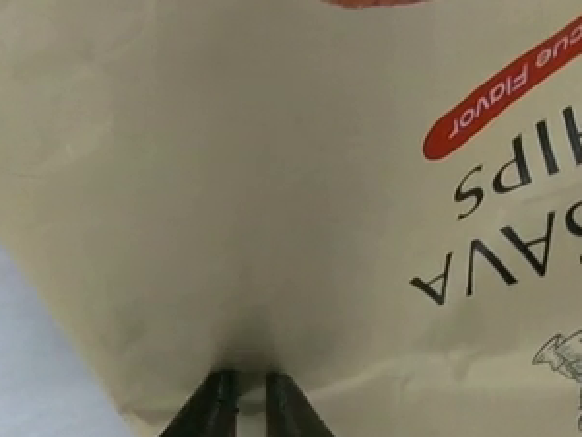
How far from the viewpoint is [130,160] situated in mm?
124

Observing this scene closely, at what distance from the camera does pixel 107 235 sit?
13.1 cm

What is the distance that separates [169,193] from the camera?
127 mm

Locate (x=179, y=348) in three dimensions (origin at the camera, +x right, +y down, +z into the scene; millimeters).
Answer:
(-22, 25, 145)

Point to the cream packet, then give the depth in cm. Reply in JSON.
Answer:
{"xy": [200, 115], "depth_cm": 12.1}

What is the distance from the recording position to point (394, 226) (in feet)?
0.437

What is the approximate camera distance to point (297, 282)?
13.8 cm

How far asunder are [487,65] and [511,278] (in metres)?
0.042

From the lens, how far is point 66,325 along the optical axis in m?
0.140

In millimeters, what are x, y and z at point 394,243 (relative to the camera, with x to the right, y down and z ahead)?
(18, 5, 135)

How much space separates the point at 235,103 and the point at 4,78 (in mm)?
35

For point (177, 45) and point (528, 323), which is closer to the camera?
point (177, 45)

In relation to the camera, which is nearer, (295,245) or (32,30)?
(32,30)

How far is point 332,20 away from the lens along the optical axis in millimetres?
116

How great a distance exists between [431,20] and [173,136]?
0.043m

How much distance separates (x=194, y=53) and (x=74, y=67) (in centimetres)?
1.8

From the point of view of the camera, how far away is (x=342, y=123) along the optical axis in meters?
0.124
